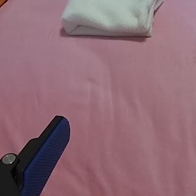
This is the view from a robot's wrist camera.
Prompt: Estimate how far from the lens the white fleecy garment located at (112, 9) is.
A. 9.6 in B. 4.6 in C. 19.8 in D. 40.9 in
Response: C.

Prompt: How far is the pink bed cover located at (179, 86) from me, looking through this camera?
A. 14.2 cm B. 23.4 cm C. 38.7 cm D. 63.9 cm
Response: C.

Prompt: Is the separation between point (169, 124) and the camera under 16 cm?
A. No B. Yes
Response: A.

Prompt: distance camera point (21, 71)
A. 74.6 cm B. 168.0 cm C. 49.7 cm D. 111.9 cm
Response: C.

